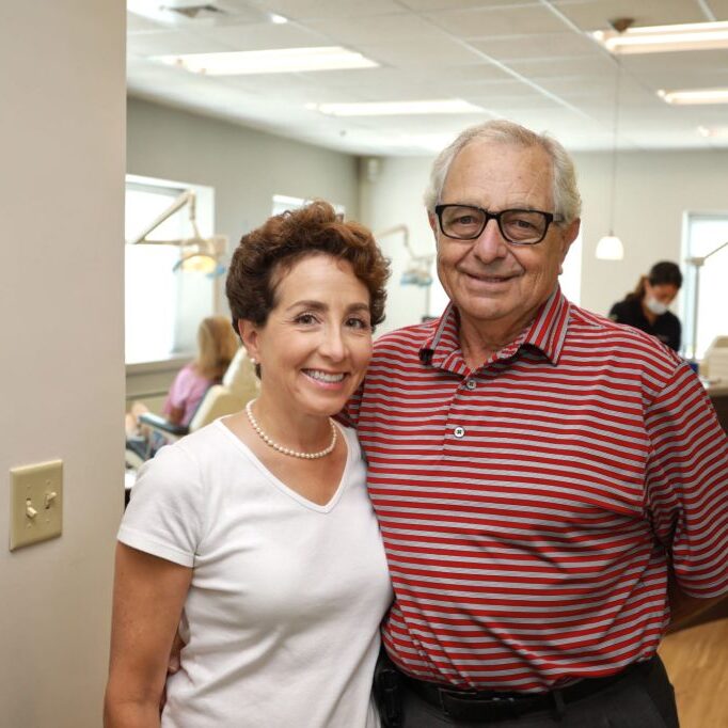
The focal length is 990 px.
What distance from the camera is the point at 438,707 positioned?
56.5 inches

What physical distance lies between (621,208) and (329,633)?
9071 mm

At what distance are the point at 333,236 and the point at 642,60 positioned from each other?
4507 mm

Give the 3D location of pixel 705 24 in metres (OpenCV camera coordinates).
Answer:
(1.63, -1.62, 4.72)

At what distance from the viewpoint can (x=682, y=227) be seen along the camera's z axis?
963 cm

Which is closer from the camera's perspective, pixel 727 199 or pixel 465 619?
pixel 465 619

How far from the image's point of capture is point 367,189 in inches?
432

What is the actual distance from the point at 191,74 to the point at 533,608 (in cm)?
534

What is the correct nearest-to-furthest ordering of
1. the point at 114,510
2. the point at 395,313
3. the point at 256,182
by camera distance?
the point at 114,510 → the point at 256,182 → the point at 395,313

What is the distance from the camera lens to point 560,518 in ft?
4.51

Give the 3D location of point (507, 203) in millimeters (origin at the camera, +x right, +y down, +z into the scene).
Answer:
(213, -239, 1471)

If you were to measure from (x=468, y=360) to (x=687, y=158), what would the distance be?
876 centimetres

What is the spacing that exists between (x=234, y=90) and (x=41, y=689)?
564 centimetres

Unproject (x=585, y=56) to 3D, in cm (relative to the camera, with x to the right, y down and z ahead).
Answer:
(118, -165, 529)

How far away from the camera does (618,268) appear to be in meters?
9.87

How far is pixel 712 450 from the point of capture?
1458 millimetres

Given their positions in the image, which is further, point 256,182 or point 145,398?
point 256,182

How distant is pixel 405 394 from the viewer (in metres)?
1.57

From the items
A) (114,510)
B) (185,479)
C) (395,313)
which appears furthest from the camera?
(395,313)

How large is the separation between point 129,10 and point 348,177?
21.0 feet

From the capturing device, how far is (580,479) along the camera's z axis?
1376 mm

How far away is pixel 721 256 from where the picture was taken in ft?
32.0

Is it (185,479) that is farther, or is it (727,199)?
(727,199)
